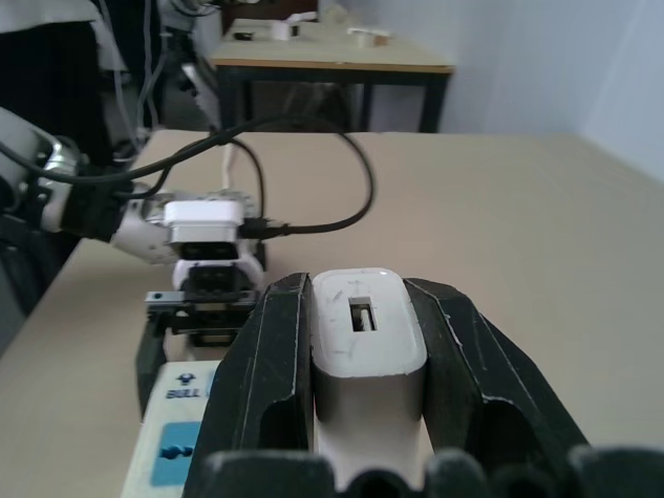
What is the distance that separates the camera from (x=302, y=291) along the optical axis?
0.08 m

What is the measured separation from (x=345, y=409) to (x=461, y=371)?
0.02 metres

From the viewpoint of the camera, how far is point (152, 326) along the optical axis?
0.28m

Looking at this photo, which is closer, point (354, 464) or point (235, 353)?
point (235, 353)

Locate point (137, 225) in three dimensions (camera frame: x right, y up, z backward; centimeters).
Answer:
(-15.7, 1.9, -33.1)

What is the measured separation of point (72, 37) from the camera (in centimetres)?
93.1

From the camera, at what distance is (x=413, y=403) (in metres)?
0.08

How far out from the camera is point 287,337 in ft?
0.22

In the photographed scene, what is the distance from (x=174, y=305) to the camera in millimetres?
287

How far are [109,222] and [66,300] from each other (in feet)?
0.33

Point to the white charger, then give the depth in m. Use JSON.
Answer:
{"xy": [367, 338], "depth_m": 0.080}

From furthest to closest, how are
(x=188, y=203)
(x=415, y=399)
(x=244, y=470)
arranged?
(x=188, y=203) → (x=415, y=399) → (x=244, y=470)

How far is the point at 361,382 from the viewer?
0.242 ft

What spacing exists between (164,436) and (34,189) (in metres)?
0.20

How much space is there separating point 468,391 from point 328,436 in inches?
1.29

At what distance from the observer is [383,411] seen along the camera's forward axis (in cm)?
7.8

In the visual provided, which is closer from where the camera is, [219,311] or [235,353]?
[235,353]

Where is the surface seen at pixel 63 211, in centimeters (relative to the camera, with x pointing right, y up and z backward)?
(-20.3, 2.9, -30.7)
